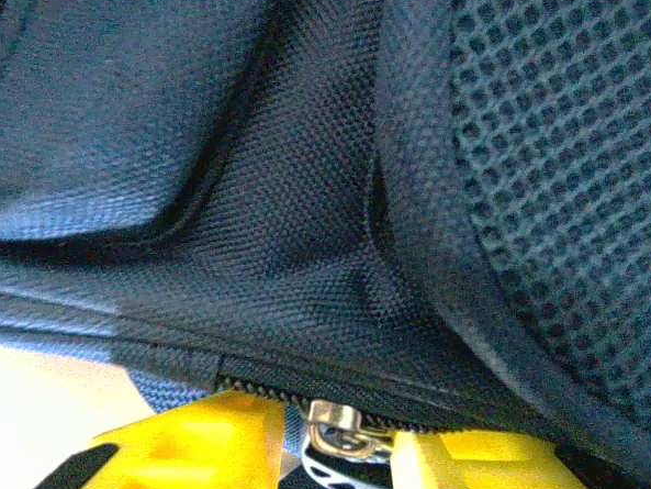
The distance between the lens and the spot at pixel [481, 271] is 0.055 metres.
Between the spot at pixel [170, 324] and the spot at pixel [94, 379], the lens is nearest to the spot at pixel [170, 324].
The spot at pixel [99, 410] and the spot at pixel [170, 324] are 0.154 metres apart.
